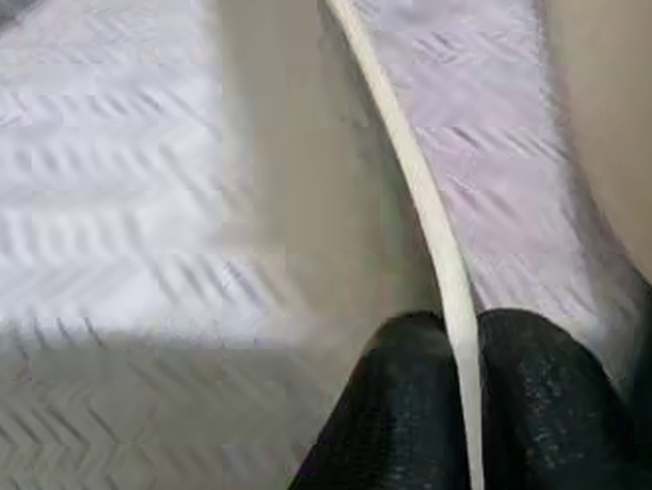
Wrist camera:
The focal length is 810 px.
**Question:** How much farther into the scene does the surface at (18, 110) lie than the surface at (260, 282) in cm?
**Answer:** about 14.4 centimetres

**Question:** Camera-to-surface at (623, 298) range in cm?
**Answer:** about 46.0 centimetres

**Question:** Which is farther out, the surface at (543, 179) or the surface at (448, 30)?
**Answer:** the surface at (448, 30)

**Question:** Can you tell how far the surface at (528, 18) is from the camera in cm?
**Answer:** about 70.8 centimetres

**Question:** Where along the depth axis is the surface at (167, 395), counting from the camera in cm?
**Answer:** about 48.9 centimetres

